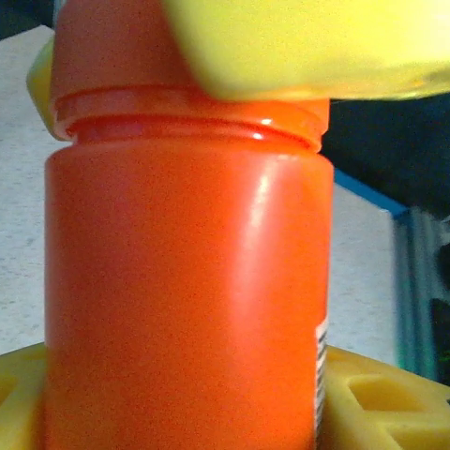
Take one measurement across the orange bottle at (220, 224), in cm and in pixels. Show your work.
Real span ~ 4.4 cm
Edges: (47, 224), (329, 225)
Apparent span = sqrt((329 - 47)**2 + (225 - 224)**2) = 282 px
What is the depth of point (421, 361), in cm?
43.2
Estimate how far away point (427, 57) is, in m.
0.039
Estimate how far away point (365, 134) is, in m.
0.615
